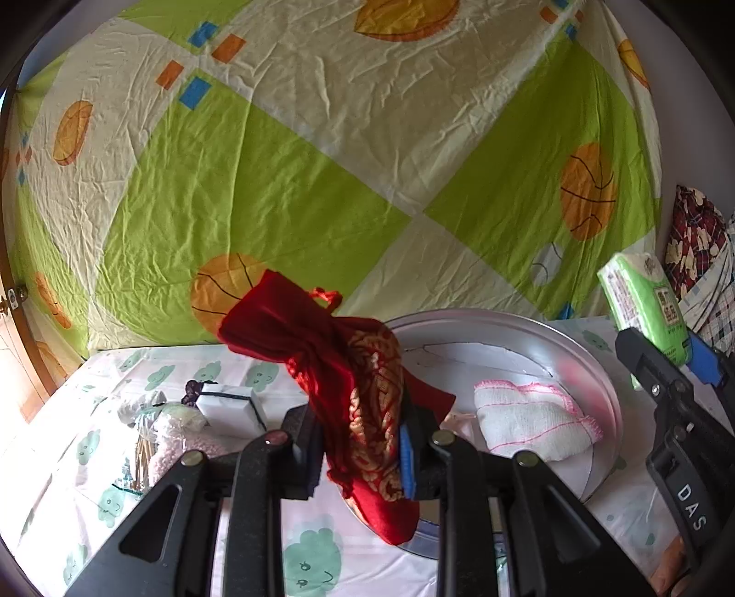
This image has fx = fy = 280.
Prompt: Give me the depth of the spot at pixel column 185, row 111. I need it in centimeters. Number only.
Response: 23.4

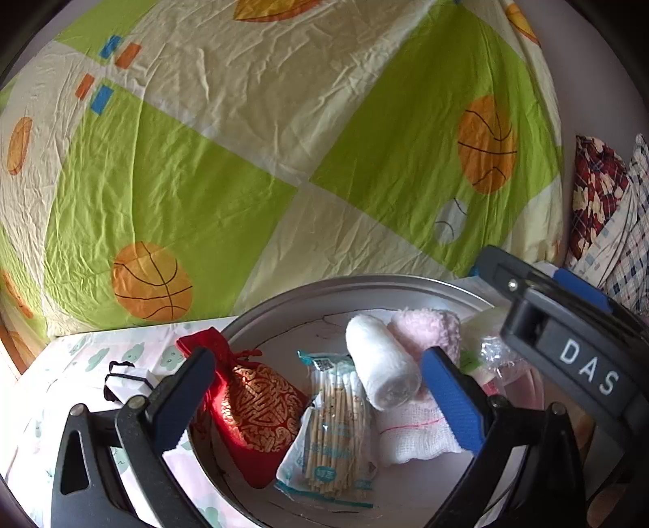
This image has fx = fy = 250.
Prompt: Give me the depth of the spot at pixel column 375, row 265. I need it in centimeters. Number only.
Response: 36.0

